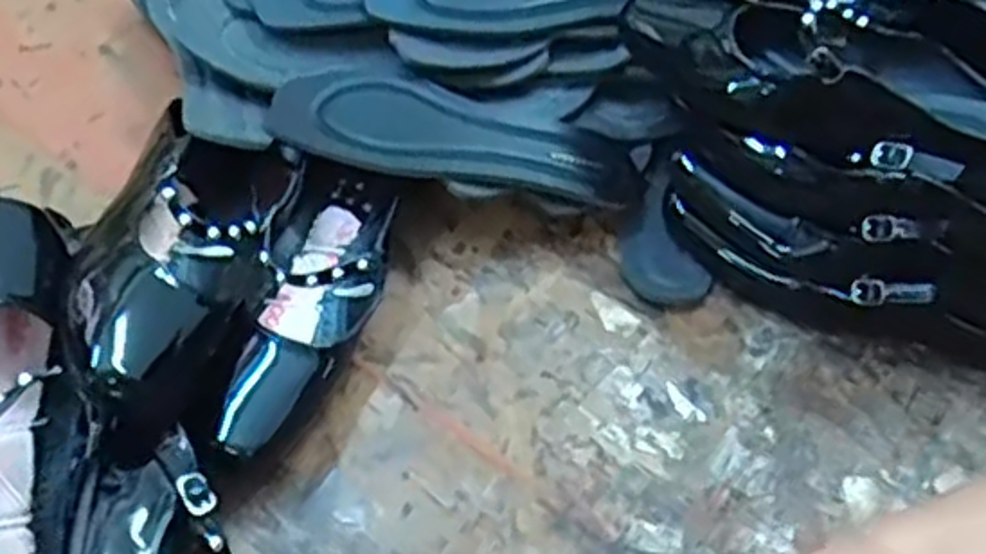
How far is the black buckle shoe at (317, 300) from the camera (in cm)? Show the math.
Edges: (343, 177), (250, 456)
Actual size across the view ≈ 16.2 cm
Apparent size = √((343 − 250)² + (456 − 177)²) = 294 px
Focal length ≈ 1020 px
Depth = focal length × actual size ÷ apparent size = 1020 × 16.2 ÷ 294 = 56.2 cm
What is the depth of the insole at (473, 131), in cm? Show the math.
Edges: (267, 112), (637, 172)
Actual size across the view ≈ 22.5 cm
Apparent size = √((637 − 267)² + (172 − 112)²) = 375 px
Depth = focal length × actual size ÷ apparent size = 1020 × 22.5 ÷ 375 = 61.2 cm
